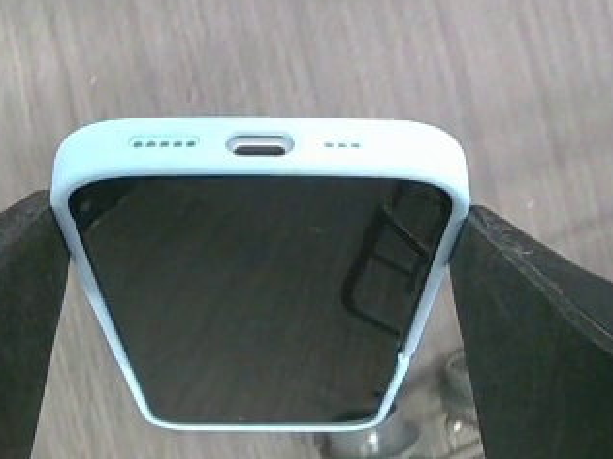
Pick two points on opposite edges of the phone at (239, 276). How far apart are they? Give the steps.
Physical size: about 7.2 cm
Endpoints: (78, 276), (447, 276)
Size in the image = 447 - 78 = 369 px
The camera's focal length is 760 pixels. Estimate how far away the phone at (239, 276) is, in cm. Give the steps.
Depth = focal length * physical size / size in the image = 760 * 7.2 / 369 = 14.8 cm
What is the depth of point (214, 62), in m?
0.275
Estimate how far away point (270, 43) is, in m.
0.284
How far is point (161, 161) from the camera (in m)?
0.123
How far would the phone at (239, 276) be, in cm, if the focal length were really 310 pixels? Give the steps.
Depth = focal length * physical size / size in the image = 310 * 7.2 / 369 = 6.0 cm
